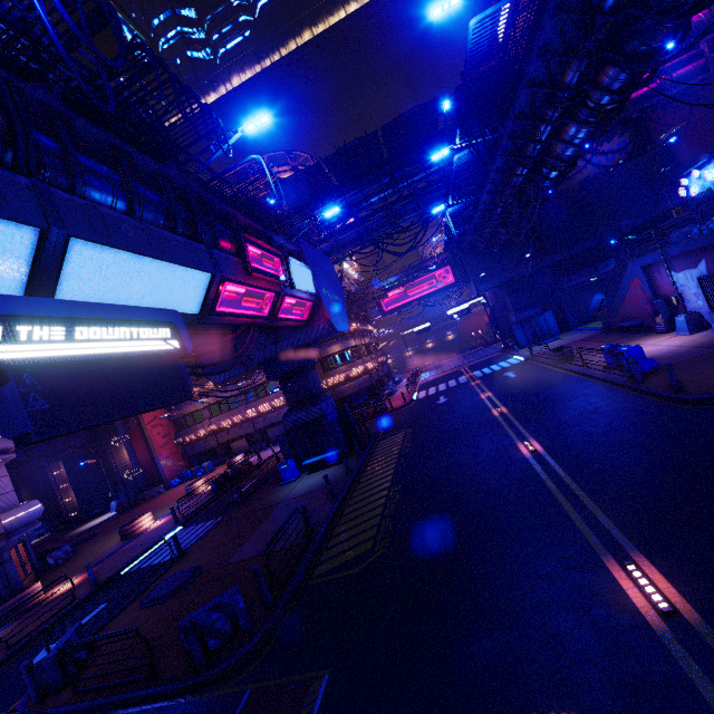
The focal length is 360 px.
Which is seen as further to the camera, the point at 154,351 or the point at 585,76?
the point at 585,76

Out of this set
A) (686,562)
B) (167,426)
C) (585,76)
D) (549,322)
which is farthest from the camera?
(167,426)

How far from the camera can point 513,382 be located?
24906 millimetres

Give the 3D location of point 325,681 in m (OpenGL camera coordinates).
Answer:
(-0.59, -6.06, -6.68)

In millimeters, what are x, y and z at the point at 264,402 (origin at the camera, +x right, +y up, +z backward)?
(-10200, -5007, -39562)

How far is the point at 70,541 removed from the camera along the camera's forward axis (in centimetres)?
3078

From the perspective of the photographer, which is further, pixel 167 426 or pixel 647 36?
pixel 167 426

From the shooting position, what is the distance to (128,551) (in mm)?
20234

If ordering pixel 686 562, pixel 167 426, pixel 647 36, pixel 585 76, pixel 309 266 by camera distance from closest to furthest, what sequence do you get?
pixel 686 562 < pixel 647 36 < pixel 585 76 < pixel 309 266 < pixel 167 426

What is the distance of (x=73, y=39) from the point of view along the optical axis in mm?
6605

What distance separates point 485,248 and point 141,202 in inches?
1372

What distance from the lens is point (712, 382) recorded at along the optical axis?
12.2 m

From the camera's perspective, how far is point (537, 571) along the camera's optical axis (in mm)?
7254

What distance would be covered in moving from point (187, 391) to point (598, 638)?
756 cm

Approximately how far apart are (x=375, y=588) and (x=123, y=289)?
30.8 ft

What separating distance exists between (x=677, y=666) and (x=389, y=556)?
20.7 feet

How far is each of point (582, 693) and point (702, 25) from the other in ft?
124

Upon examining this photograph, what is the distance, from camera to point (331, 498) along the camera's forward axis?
51.0 ft

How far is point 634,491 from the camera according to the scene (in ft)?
27.9

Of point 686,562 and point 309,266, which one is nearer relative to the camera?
point 686,562

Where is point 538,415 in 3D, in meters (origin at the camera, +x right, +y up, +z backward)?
(8.27, -2.67, -16.28)

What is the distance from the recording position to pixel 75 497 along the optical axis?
40.0m

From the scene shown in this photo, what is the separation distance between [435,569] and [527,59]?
625 inches
